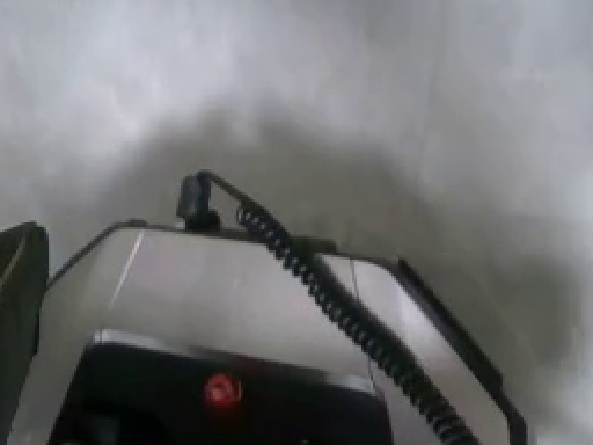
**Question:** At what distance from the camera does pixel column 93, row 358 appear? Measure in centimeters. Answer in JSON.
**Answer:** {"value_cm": 63.2}

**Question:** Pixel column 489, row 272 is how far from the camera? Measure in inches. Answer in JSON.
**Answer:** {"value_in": 30.4}

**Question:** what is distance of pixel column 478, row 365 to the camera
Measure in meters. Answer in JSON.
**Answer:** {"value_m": 0.564}

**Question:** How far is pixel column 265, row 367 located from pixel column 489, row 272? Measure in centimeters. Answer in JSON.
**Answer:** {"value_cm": 29.6}

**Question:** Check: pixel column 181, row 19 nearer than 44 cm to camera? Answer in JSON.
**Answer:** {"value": false}

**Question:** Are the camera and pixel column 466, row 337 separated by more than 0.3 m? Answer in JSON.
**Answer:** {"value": true}

